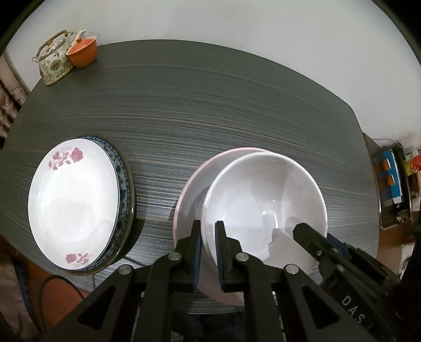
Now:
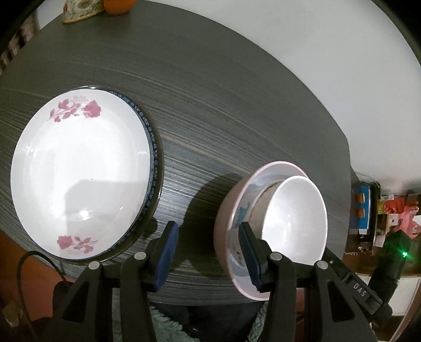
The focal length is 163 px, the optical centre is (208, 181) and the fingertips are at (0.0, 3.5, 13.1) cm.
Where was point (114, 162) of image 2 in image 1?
[98, 190]
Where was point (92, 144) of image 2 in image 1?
[82, 180]
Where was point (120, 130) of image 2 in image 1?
[98, 165]
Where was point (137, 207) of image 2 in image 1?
[113, 225]
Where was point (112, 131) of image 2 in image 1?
[93, 167]
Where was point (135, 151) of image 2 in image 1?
[110, 179]
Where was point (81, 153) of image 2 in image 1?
[75, 189]
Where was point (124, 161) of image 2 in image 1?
[105, 187]
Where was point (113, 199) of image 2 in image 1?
[101, 219]
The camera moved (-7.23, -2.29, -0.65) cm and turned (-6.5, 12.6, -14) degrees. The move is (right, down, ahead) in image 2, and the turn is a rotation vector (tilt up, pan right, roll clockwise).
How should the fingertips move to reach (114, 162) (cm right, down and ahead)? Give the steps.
Match in image 1: (98, 190)
Lens distortion: too large to triangulate
Estimated depth ≈ 13.3 cm
Right of the camera ≈ -8.9 cm
Down from the camera ≈ -1.8 cm
Offset = (right, down, depth) − fingertips = (-8.9, -1.8, 13.3) − (0.0, 3.5, 13.1) = (-8.9, -5.3, 0.2) cm
Between the fingers? no
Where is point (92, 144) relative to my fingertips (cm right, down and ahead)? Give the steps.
Match in image 1: (82, 180)
Lens distortion: too large to triangulate
Estimated depth ≈ 12.3 cm
Right of the camera ≈ -11.0 cm
Down from the camera ≈ -3.5 cm
Offset = (right, down, depth) − fingertips = (-11.0, -3.5, 12.3) − (0.0, 3.5, 13.1) = (-11.0, -7.0, -0.8) cm
Between the fingers? no
